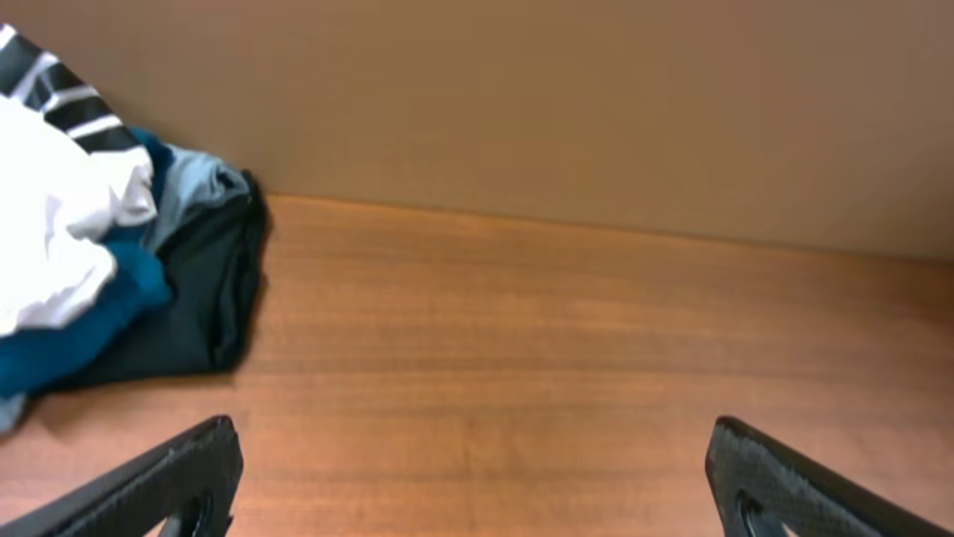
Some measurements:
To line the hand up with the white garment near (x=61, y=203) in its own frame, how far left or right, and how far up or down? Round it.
28cm left / 3cm down
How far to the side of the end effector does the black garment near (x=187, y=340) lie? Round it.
21cm left
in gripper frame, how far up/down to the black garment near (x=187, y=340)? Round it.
13cm down
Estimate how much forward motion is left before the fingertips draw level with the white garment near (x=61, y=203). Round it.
23cm
